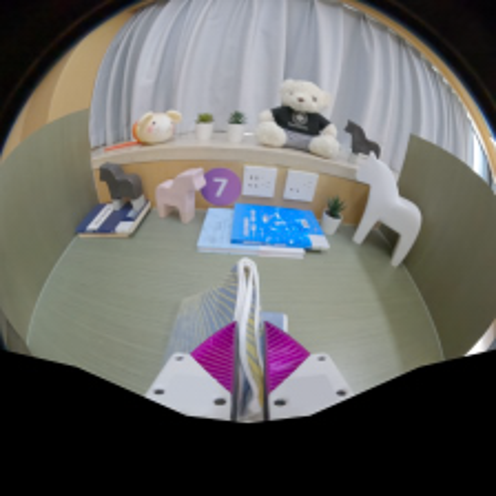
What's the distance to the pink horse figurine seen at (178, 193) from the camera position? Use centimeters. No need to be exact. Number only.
46
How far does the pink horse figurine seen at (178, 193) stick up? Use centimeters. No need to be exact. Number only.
14
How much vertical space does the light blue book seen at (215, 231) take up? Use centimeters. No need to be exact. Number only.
2
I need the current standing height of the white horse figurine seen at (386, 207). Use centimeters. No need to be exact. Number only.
24
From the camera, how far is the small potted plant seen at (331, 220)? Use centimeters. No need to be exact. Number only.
51
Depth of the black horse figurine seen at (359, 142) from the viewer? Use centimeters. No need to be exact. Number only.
49
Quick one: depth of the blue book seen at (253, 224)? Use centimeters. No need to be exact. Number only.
49
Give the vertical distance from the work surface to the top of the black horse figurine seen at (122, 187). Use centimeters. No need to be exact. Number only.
17
